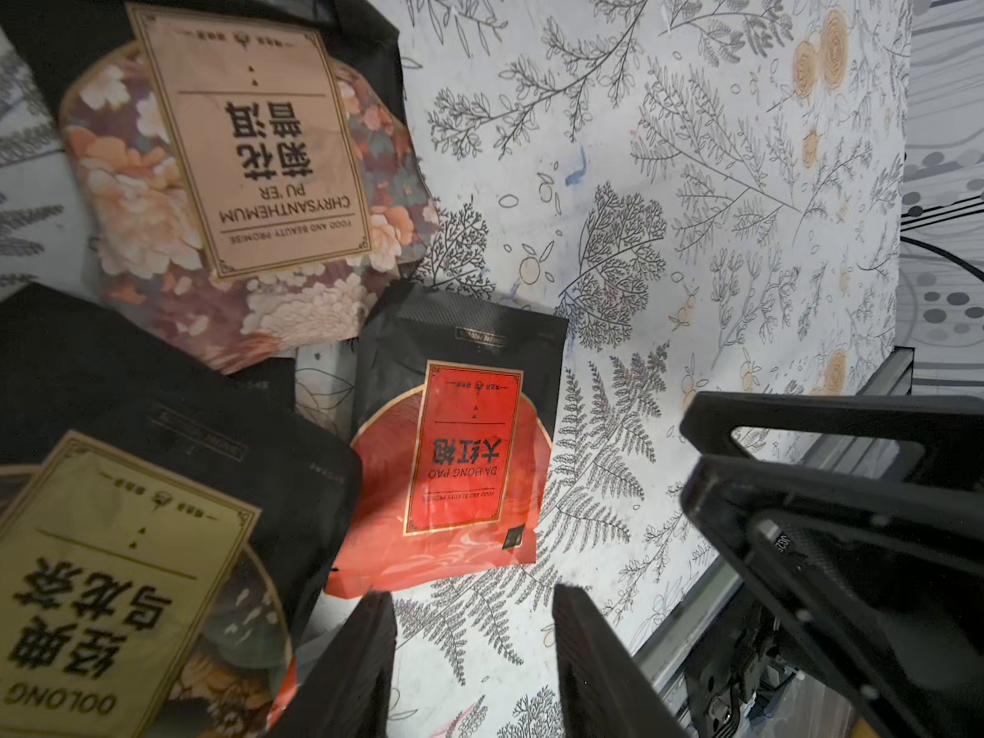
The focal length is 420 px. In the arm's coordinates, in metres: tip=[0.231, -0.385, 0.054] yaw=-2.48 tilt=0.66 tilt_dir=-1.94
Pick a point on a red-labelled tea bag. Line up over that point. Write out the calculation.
Red-labelled tea bag: at (458, 473)
Where the gripper would land: (401, 536)
Gap right in the picture ≈ 0.019 m
Gap up in the picture ≈ 0.015 m
Picture right, in the arm's axes = (cos(yaw), sin(yaw)) = (cos(-2.48), sin(-2.48)) = (-0.789, -0.614)
Picture up, in the arm's axes = (-sin(yaw), cos(yaw)) = (0.614, -0.789)
Move = gap right × picture right + gap up × picture up = 0.019 × (-0.789, -0.614) + 0.015 × (0.614, -0.789) = (-0.006, -0.024) m
New position = tip + move = (0.231, -0.385) + (-0.006, -0.024) = (0.225, -0.409) m
Length of the move = √((-0.006)² + (-0.024)²) = 0.025 m
Already lined up (within 0.02 m)? 0.025 ≥ 0.02, so no
